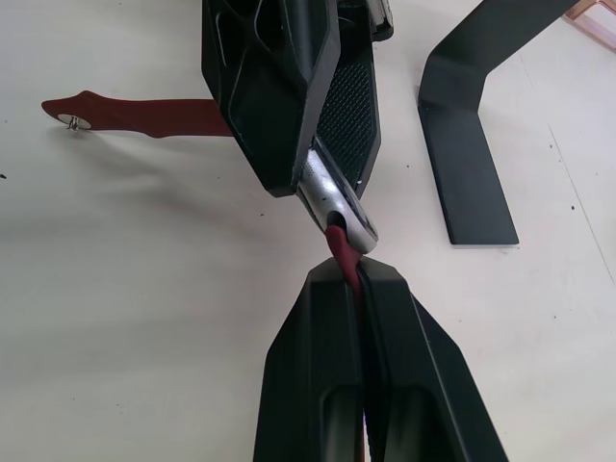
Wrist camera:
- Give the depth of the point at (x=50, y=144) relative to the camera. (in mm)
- Somewhere near 136 millimeters.
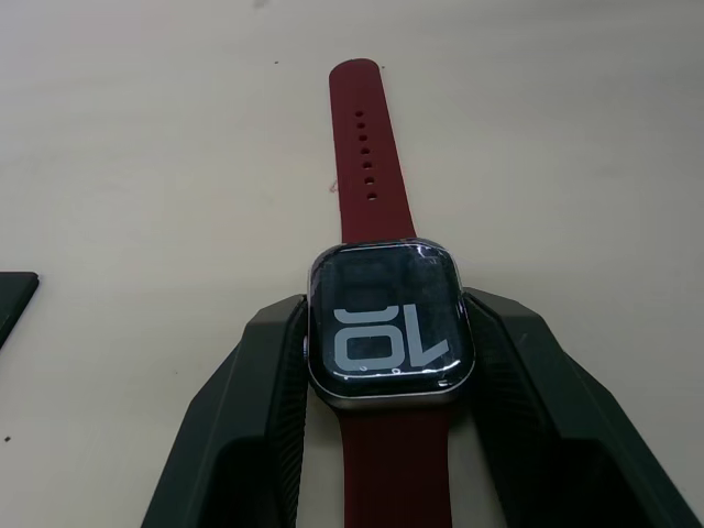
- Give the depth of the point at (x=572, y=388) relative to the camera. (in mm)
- Somewhere near 62 millimeters.
